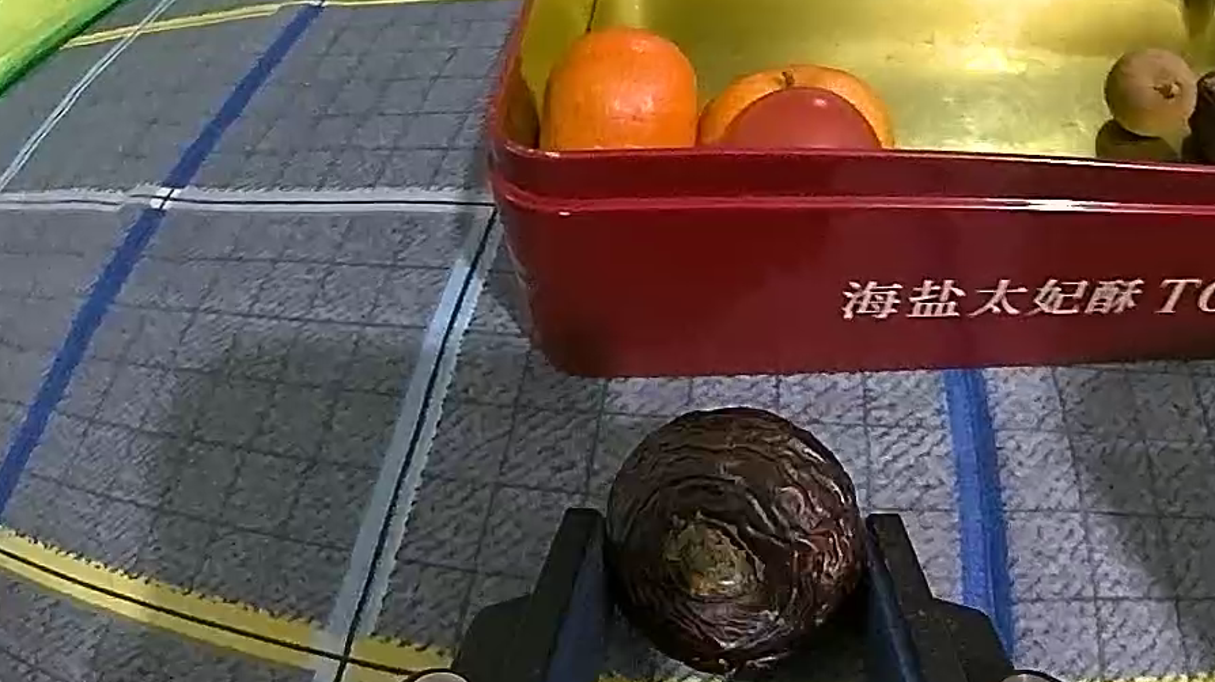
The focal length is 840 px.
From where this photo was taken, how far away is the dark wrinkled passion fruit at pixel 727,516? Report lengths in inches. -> 4.2 inches
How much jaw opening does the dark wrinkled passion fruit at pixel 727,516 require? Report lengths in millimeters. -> 36 millimeters
